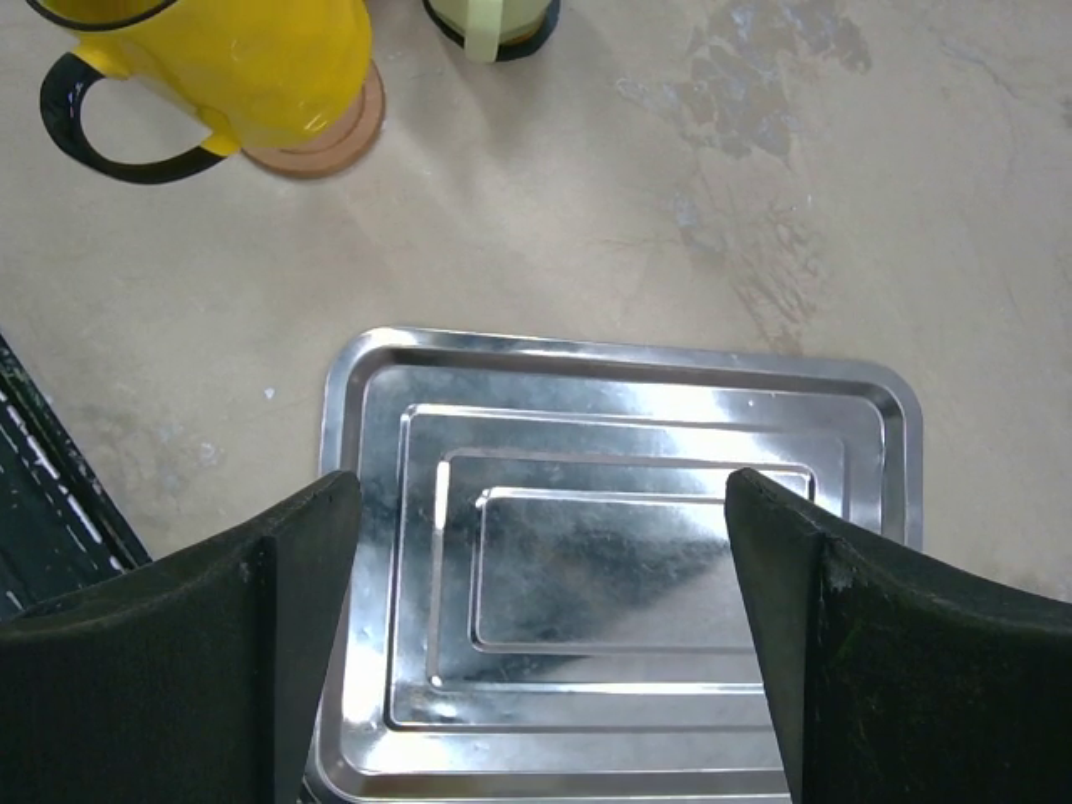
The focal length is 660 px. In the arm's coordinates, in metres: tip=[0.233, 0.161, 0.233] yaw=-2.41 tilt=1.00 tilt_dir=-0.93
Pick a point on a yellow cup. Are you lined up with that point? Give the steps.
Yellow cup: pixel (265, 71)
Spot straight below the gripper: (491, 477)
Error right in the picture ≈ -0.086 m
Error up in the picture ≈ 0.139 m
Picture right, in the arm's axes = (cos(yaw), sin(yaw)) = (cos(-2.41), sin(-2.41)) = (-0.744, -0.668)
Picture up, in the arm's axes = (-sin(yaw), cos(yaw)) = (0.668, -0.744)
Move = error right · picture right + error up · picture up = -0.086 · (-0.744, -0.668) + 0.139 · (0.668, -0.744) = (0.157, -0.046) m
Goal = tip + move = (0.233, 0.161) + (0.157, -0.046) = (0.390, 0.115) m
Length of the move = √(0.157² + (-0.046)²) = 0.164 m
Lined up (within 0.02 m)? 0.164 ≥ 0.02, so no
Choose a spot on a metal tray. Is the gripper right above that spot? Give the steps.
Metal tray: pixel (545, 644)
Spot straight below the gripper: (491, 477)
Error right in the picture ≈ 0.031 m
Error up in the picture ≈ -0.093 m
Picture right, in the arm's axes = (cos(yaw), sin(yaw)) = (cos(-2.41), sin(-2.41)) = (-0.744, -0.668)
Picture up, in the arm's axes = (-sin(yaw), cos(yaw)) = (0.668, -0.744)
Move = error right · picture right + error up · picture up = 0.031 · (-0.744, -0.668) + (-0.093) · (0.668, -0.744) = (-0.085, 0.048) m
Goal = tip + move = (0.233, 0.161) + (-0.085, 0.048) = (0.148, 0.209) m
Length of the move = √((-0.085)² + 0.048²) = 0.098 m
Lined up (within 0.02 m)? 0.098 ≥ 0.02, so no
